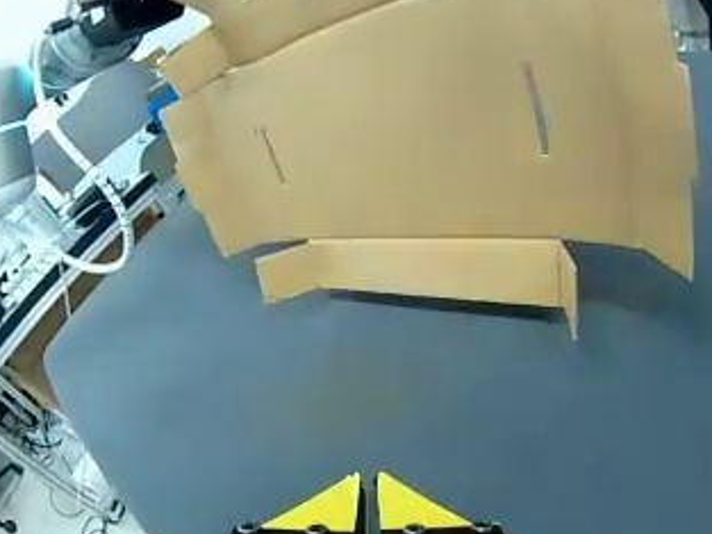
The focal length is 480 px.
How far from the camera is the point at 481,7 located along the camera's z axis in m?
0.19

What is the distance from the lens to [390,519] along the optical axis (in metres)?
0.09

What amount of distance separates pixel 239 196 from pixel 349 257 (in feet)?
0.34

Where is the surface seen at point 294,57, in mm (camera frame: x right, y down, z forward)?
(-37, -125, 266)

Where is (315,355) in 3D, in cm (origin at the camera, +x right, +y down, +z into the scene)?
(-2.9, 6.1, 32.7)

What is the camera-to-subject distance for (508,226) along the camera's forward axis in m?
0.24

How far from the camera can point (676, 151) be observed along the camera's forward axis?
0.15m

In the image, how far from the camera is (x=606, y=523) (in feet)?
0.51

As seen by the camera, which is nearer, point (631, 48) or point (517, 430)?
point (631, 48)

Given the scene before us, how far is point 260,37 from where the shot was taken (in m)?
0.27

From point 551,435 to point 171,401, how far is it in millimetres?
299

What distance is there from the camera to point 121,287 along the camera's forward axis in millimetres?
644

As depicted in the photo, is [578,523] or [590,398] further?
[590,398]

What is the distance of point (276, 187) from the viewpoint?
13.33 inches

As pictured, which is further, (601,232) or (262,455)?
(262,455)

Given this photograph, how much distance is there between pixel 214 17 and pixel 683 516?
0.38 m

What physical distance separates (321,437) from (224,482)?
7.3 cm
